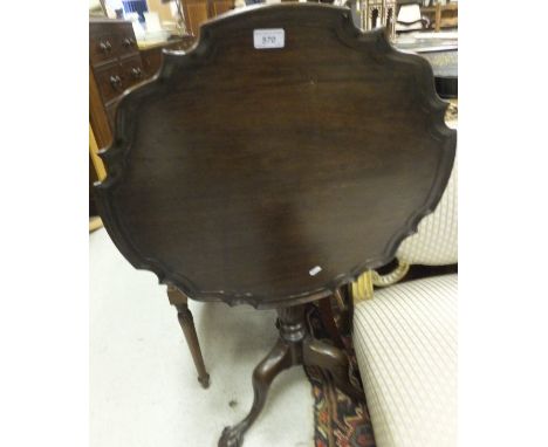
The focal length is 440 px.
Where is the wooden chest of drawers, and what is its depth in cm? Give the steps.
Position in the image: (112, 61)
Endpoints: (103, 142), (111, 20)
Apparent size = √((111 - 103)² + (142 - 20)²) = 122 px
Physical size ≈ 55.8 cm
Distance from the camera = focal length · physical size / apparent size = 440 · 55.8 / 122 = 201.2 cm
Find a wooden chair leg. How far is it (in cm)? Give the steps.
Position in the image: (189, 332)
Endpoints: (173, 287), (206, 387)
Apparent size = √((206 - 173)² + (387 - 287)²) = 105 px
Physical size ≈ 29.3 cm
Distance from the camera = focal length · physical size / apparent size = 440 · 29.3 / 105 = 122.8 cm
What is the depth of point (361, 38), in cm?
67.6
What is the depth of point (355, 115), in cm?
73.2
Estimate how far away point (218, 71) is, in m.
0.67
